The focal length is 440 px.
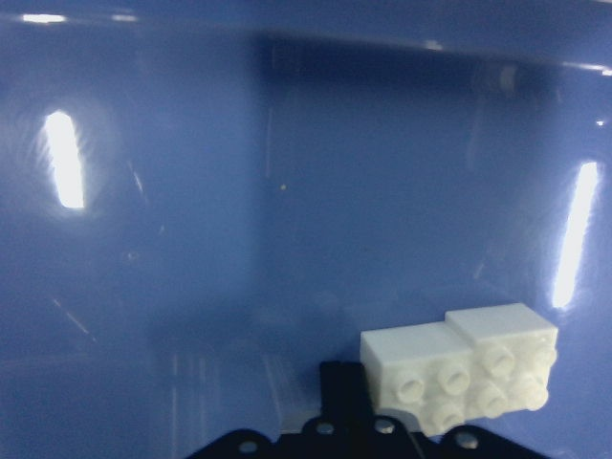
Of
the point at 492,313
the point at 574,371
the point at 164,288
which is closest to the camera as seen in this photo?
the point at 164,288

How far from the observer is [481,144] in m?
0.15

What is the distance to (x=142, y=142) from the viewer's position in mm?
120

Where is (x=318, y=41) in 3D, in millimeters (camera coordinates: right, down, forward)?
(3, -53, 123)

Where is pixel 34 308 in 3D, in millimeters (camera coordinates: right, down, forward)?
(-78, 22, 126)

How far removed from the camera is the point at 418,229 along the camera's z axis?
15.0 centimetres

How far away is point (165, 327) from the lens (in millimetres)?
138

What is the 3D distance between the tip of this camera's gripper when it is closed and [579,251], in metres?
0.10

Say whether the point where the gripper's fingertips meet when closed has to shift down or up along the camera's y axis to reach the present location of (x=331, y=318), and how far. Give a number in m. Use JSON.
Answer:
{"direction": "up", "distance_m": 0.028}

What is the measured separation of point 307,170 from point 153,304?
0.203 feet

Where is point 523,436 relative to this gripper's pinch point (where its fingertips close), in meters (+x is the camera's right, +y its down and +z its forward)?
(0.083, 0.034, 0.036)

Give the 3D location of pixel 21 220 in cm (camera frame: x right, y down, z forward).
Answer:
(-7.7, -0.3, 11.8)

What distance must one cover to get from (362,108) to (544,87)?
6.3cm

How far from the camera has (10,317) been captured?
12.5 centimetres

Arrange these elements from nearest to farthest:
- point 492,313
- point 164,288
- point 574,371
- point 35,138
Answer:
point 35,138, point 164,288, point 492,313, point 574,371

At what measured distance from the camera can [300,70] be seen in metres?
0.12

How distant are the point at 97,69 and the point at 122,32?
11mm

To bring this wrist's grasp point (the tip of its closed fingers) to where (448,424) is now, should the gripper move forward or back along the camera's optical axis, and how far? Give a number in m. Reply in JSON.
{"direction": "back", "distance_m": 0.018}

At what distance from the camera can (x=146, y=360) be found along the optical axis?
0.458 ft

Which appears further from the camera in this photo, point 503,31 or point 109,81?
point 503,31

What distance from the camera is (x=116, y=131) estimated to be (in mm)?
117

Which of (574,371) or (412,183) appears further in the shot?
(574,371)

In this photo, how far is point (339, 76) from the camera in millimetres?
127

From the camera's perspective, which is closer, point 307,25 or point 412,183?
point 307,25

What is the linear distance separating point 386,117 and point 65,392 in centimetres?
13.0

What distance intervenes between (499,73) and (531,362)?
9.6cm

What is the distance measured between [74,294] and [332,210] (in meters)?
0.08
